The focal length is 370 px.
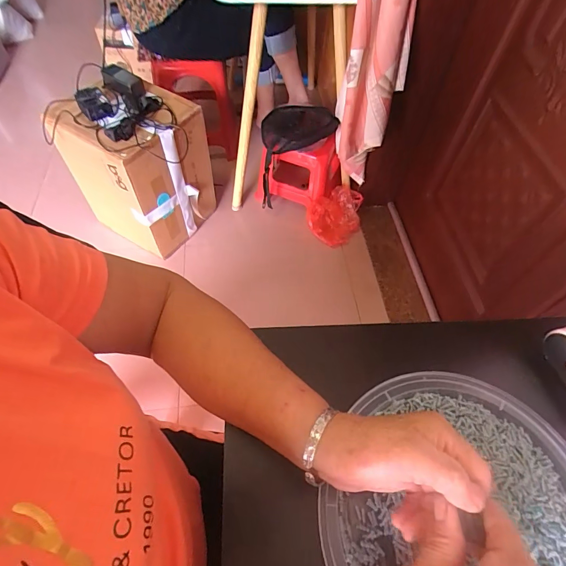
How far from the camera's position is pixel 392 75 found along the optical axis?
37.67 inches

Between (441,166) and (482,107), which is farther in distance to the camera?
(441,166)

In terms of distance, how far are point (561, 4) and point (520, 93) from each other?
0.16 m

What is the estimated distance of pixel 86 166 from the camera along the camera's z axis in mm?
1149

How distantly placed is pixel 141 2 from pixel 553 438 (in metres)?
1.53

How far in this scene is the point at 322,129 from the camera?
1242 millimetres

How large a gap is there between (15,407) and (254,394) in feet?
0.50

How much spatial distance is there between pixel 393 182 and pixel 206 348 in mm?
1299

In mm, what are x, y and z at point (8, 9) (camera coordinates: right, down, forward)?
(-1527, -1522, 2037)

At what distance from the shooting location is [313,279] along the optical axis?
1.39 meters

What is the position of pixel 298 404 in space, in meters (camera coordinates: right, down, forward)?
(0.012, 0.092, 0.277)

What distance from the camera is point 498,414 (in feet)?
1.16

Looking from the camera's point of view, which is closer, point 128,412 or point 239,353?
point 128,412

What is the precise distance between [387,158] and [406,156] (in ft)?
0.22

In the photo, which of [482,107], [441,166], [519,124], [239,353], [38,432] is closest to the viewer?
[38,432]

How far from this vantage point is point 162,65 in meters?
1.34

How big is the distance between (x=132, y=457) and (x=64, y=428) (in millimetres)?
54

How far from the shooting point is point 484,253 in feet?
3.27

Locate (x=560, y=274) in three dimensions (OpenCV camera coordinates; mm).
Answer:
(572, -18, 757)

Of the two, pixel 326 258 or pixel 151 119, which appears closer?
pixel 151 119

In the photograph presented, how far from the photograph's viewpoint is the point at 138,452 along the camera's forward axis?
0.27 m

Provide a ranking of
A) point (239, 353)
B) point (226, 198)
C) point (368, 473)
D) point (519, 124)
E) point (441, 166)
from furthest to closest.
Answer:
1. point (226, 198)
2. point (441, 166)
3. point (519, 124)
4. point (239, 353)
5. point (368, 473)

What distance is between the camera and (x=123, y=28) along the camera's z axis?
1663mm
